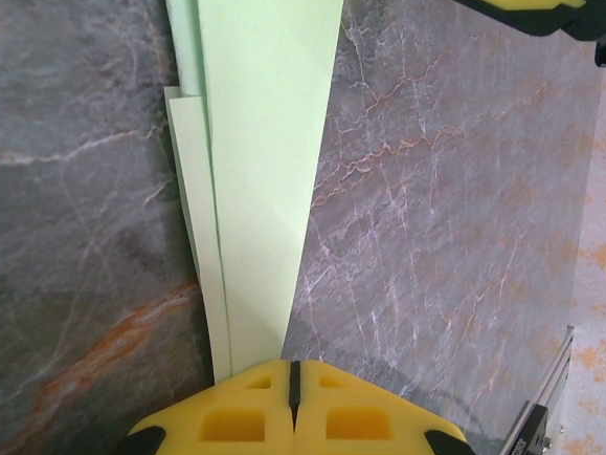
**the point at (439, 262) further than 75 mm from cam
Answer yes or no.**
Yes

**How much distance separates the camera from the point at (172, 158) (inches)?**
About 2.7 in

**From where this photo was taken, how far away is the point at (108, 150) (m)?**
About 0.060 m

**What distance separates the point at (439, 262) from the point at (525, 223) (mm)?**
About 143 mm

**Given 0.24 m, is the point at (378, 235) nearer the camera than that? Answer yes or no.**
Yes

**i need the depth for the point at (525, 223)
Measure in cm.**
About 27.3 cm

